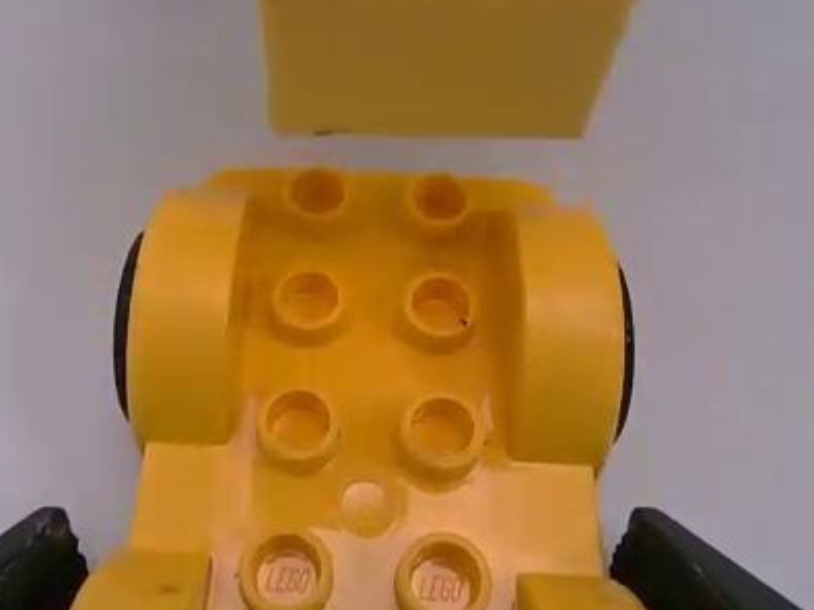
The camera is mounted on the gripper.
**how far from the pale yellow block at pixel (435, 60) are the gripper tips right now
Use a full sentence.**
The straight-line distance between the gripper tips and the pale yellow block at pixel (435, 60) is 0.058 m.

